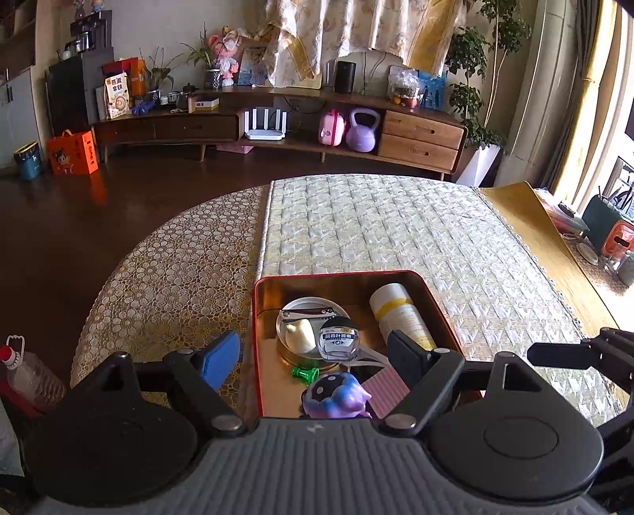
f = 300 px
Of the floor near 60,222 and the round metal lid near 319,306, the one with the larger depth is the floor.
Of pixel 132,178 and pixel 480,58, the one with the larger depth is pixel 132,178.
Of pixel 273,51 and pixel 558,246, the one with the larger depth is pixel 273,51.
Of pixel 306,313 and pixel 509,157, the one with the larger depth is pixel 509,157.
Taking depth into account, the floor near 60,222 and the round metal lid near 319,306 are 1.7m apart.
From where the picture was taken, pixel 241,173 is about 1.7m away.
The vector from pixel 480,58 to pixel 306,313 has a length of 1.9m.
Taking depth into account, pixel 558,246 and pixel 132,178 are 2.1m apart.
